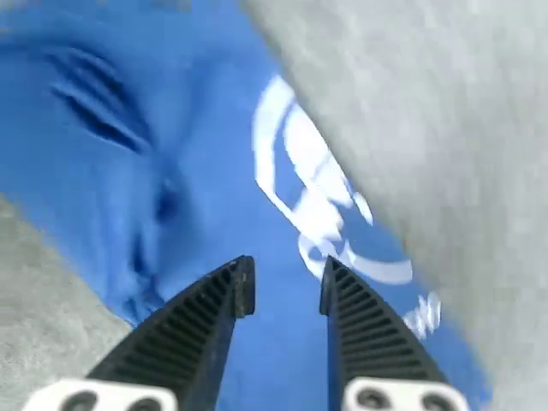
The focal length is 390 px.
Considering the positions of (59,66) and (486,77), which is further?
(486,77)

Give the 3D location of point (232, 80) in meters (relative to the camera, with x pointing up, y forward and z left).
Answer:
(0.061, 0.190, 0.025)

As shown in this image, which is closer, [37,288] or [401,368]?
[401,368]

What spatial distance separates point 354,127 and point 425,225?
7.2 centimetres

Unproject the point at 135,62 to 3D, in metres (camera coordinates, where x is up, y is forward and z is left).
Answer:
(0.067, 0.182, 0.069)

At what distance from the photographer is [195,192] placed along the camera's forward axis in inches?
7.95

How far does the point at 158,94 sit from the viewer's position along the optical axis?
18.6 centimetres

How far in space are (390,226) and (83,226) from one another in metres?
0.165

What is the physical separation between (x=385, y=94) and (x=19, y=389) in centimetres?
26.4

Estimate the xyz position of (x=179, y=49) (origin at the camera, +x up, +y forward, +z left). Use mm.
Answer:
(74, 183, 49)

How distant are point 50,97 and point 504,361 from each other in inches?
12.01

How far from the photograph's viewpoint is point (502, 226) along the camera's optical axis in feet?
0.749

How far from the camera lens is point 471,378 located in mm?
253

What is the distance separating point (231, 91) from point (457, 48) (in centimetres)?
11.8

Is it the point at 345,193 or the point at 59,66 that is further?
the point at 345,193

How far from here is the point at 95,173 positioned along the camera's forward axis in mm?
191

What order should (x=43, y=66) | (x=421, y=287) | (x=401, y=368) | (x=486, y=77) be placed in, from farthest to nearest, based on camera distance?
(x=421, y=287), (x=486, y=77), (x=43, y=66), (x=401, y=368)

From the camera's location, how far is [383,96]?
0.201m

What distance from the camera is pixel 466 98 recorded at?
20.6 cm

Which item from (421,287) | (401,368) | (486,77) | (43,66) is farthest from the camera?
(421,287)

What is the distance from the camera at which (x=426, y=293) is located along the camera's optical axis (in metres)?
0.234

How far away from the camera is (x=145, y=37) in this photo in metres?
0.179

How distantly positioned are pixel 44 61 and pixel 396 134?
173 mm
